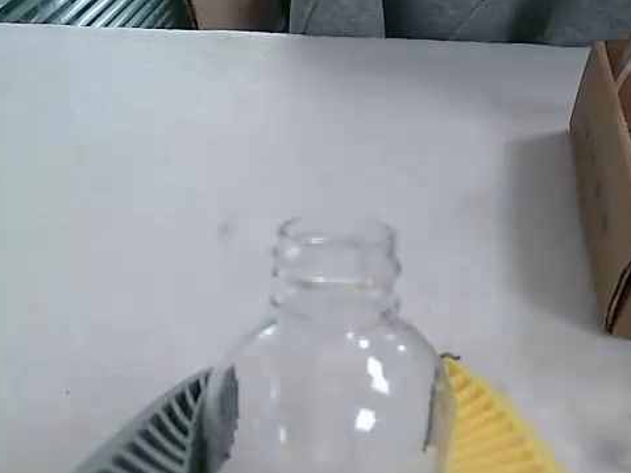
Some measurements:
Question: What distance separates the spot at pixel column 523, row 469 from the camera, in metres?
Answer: It's 0.112 m away.

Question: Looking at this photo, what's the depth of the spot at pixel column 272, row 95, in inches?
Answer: Somewhere near 16.4 in.

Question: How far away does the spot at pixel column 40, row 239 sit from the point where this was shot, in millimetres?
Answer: The spot at pixel column 40, row 239 sits about 328 mm away.

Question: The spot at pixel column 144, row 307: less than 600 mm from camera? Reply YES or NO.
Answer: YES.

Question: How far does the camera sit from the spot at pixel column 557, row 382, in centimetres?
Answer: Estimated at 23.9 cm.

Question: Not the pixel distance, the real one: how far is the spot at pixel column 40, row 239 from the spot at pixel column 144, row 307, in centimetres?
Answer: Looks like 8.8 cm.

